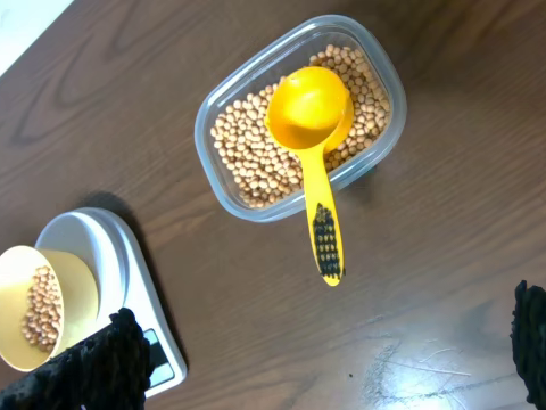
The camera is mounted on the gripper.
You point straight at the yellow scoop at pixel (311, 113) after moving 0.2 in to the left and 0.6 in up.
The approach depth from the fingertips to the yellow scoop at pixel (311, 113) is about 8.5 in.
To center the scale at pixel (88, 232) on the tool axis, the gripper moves 9.5 in to the left and 4.7 in down.
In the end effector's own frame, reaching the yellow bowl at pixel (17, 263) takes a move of 12.2 in to the left, 5.6 in down and 9.6 in forward.
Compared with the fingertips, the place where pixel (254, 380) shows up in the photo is lower.
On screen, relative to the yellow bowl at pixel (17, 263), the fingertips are lower.
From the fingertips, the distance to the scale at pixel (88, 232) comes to 14.9 in.
